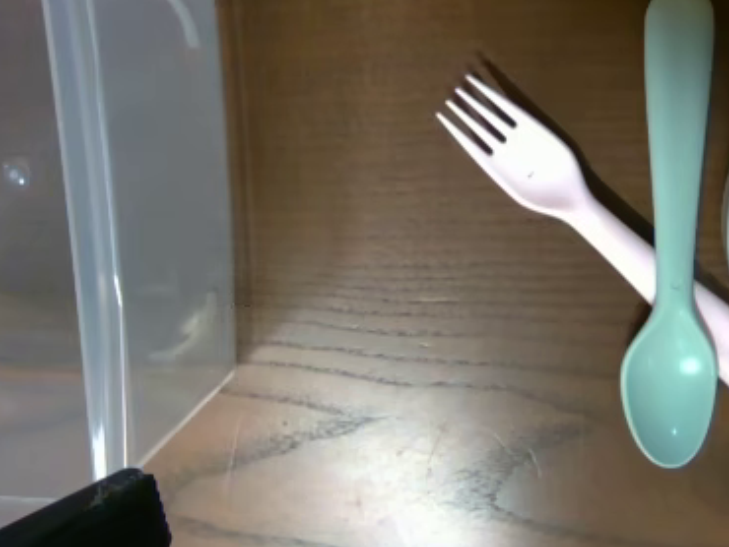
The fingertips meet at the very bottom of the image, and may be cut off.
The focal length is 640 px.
Q1. Measured only along the gripper's pointing direction, how far away from the fingertips is the green spoon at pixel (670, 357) (cm)? Round it.
A1. 13 cm

Q2. Are you pointing at the green spoon closely enough that the miss is under 4 cm?
A2. No

